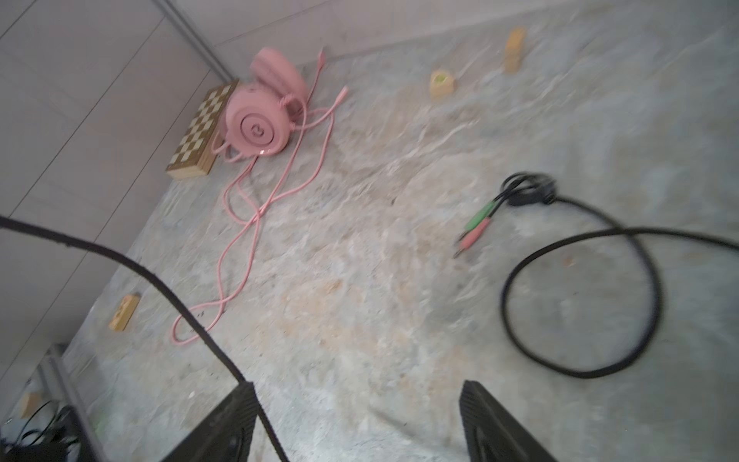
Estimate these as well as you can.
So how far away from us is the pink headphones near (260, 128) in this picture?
42.3 cm
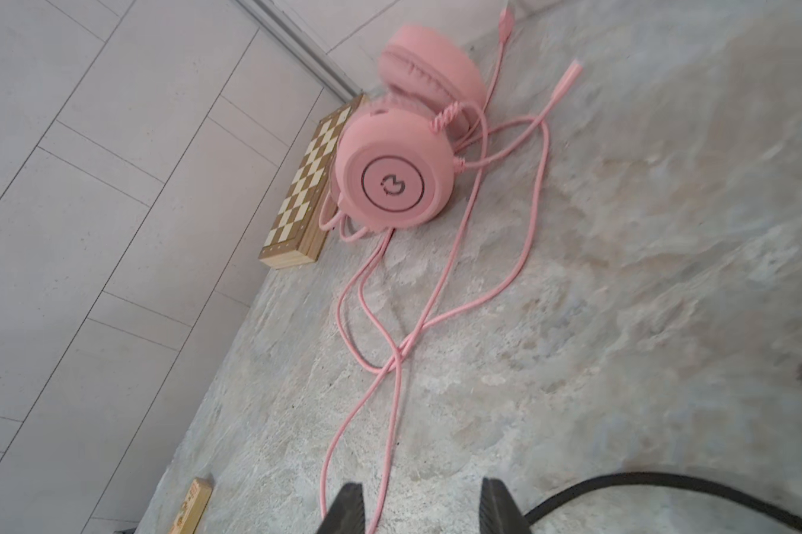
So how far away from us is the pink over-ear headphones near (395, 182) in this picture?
32.7 cm
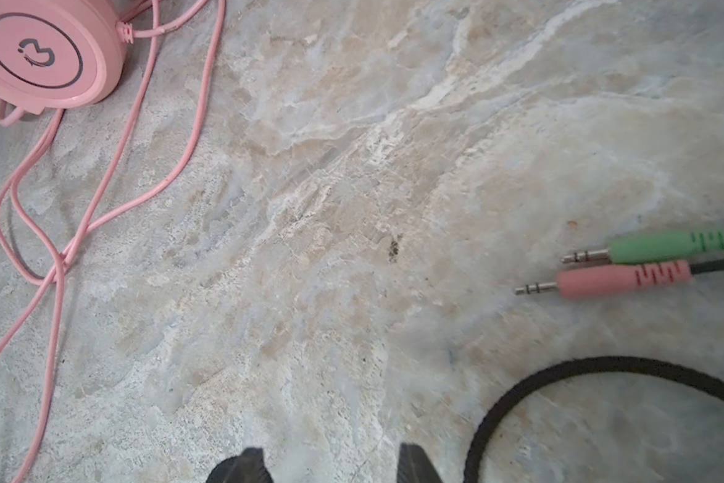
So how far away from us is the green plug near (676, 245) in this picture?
12.6 cm
